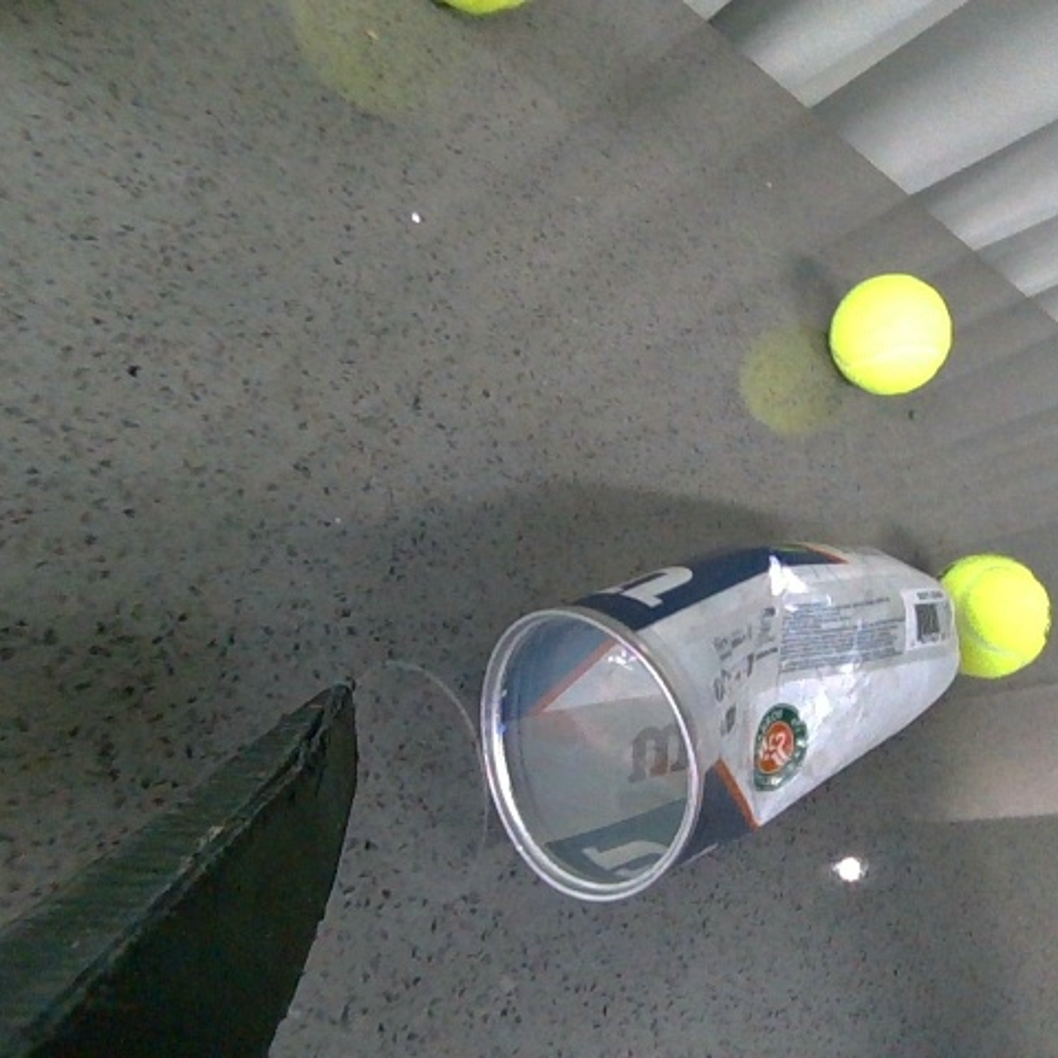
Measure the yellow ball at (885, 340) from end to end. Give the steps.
Real span ≈ 6.6 cm
Endpoints: (848, 378), (935, 291)
Apparent span = sqrt((935 - 848)^2 + (378 - 291)^2) = 123 px
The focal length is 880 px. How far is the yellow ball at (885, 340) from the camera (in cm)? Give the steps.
Distance from the camera = focal length * real span / apparent span = 880 * 6.6 / 123 = 47.2 cm
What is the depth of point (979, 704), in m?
0.538
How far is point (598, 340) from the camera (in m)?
0.355
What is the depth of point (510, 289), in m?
0.321
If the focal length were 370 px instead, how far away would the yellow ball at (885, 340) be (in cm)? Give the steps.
Distance from the camera = focal length * real span / apparent span = 370 * 6.6 / 123 = 19.9 cm
